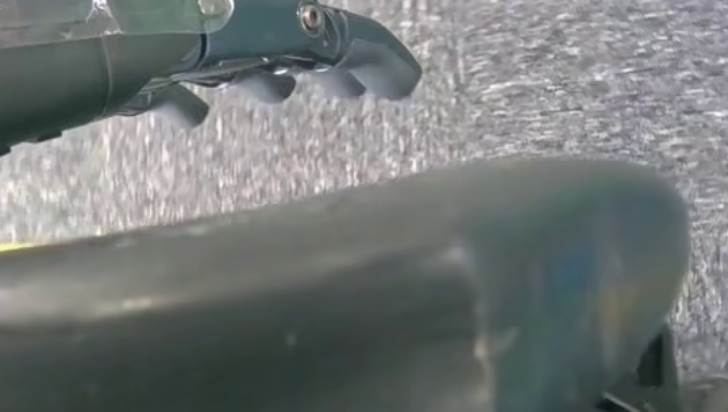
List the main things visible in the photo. robotic hand, large dark rounded object, speckled grey floor
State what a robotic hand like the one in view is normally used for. gripping and handling objects
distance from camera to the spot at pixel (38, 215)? 62.1 cm.
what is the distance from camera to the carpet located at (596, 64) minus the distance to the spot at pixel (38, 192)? -13.2 cm.
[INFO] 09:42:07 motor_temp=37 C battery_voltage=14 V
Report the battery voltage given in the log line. The battery voltage is 14 V.
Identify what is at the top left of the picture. It is part of a dark robotic hand with grey-tipped fingers.
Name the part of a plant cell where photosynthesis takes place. Photosynthesis takes place in the chloroplasts.
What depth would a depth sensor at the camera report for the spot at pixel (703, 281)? 46.2 cm.
